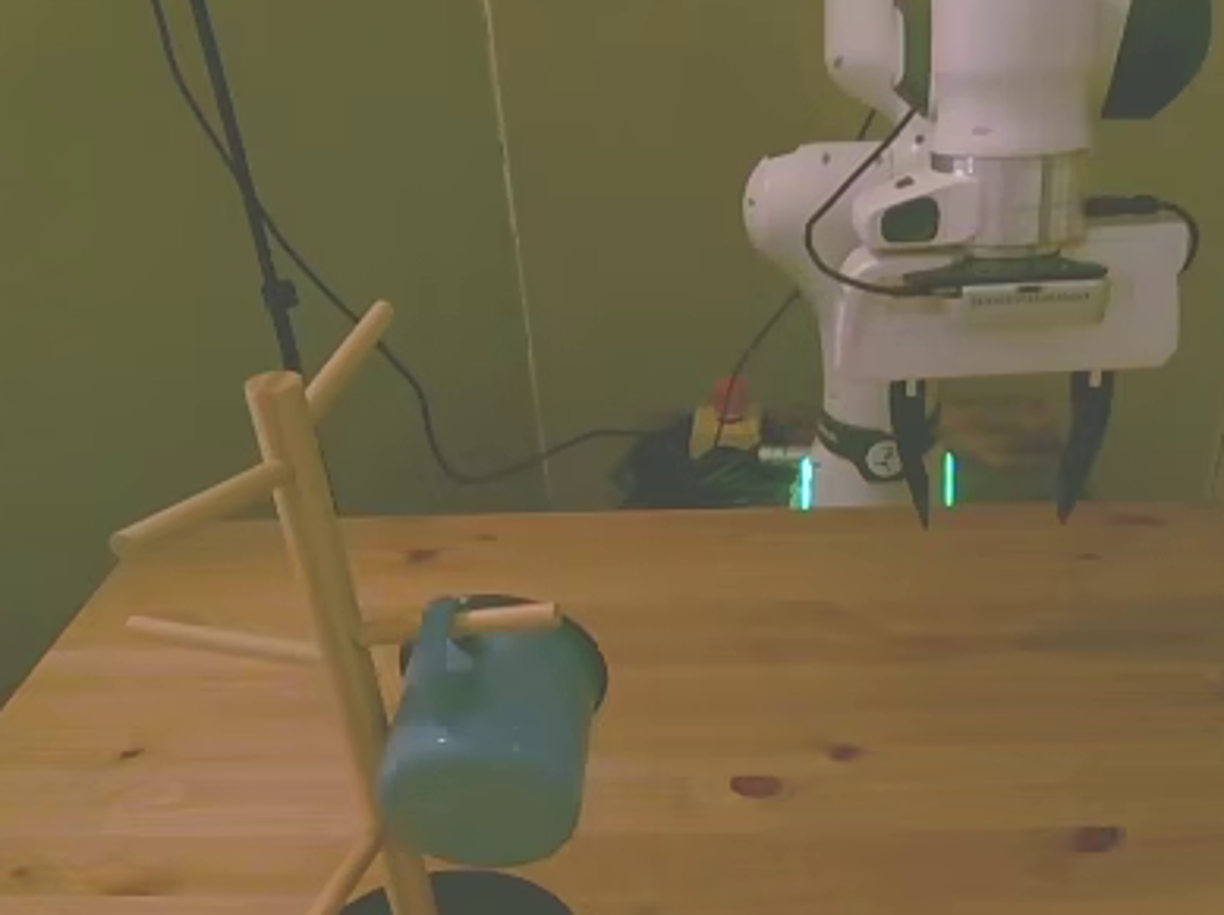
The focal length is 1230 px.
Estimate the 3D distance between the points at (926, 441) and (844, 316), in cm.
9.6
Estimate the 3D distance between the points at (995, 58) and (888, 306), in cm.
14.1
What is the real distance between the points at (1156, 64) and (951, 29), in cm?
14.3
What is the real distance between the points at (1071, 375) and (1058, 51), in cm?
18.3
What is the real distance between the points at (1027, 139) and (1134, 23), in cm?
12.0
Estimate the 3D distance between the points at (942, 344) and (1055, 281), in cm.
7.0
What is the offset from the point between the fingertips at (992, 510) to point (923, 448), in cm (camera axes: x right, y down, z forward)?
-4.9, -3.6, -2.9
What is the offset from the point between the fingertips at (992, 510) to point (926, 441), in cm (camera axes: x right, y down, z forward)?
-4.7, -4.0, -3.0
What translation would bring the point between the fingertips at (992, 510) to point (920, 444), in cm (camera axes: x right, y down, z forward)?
-5.1, -3.8, -2.9
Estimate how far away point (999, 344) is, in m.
0.71
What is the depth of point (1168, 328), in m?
0.70
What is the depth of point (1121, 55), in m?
0.69
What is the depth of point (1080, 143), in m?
0.65
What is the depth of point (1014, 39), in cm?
61.4
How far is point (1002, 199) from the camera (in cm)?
64.9
